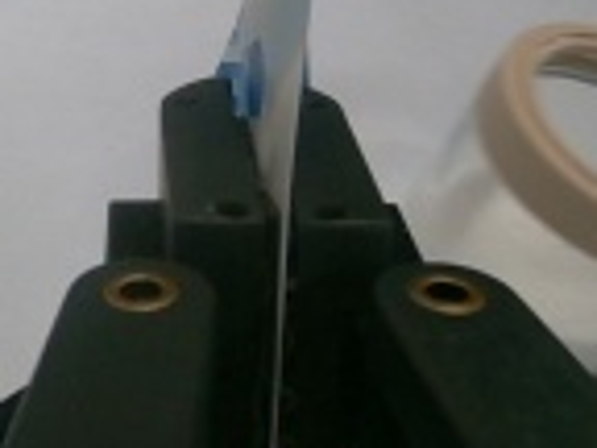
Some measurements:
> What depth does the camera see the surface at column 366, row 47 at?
38.6 cm
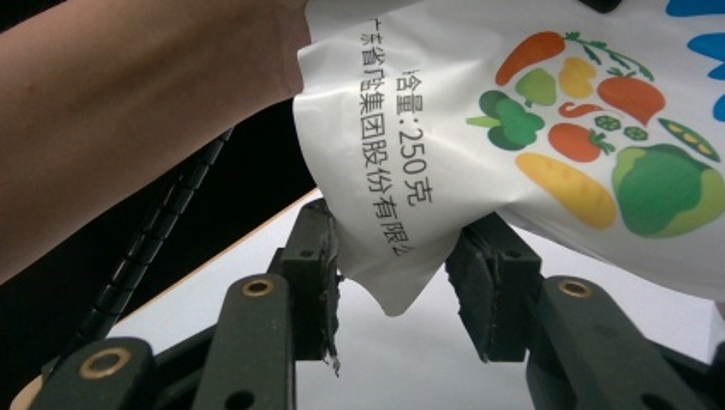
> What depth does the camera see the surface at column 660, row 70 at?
9.5 cm
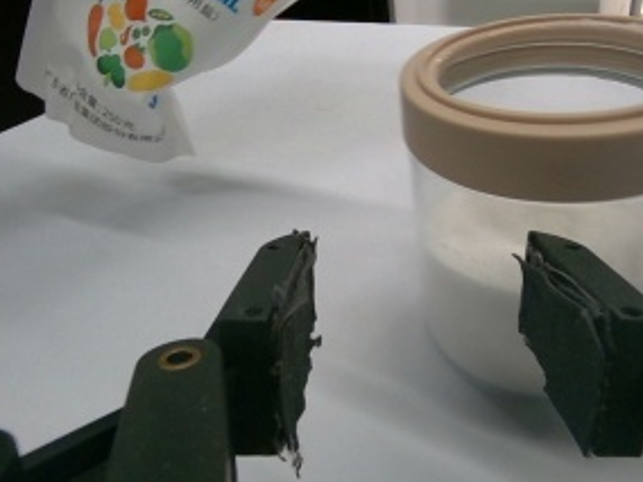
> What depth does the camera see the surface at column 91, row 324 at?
22.0 cm
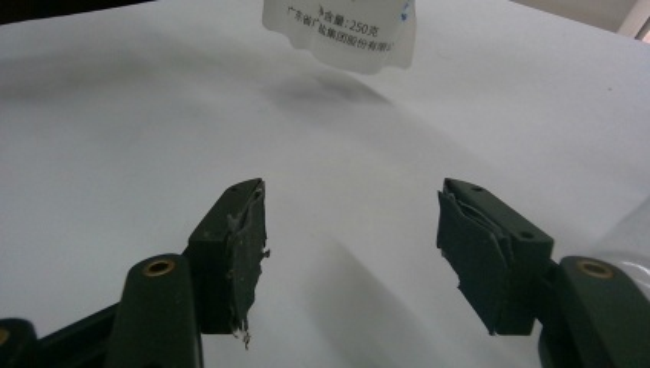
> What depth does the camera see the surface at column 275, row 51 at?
26.9 cm
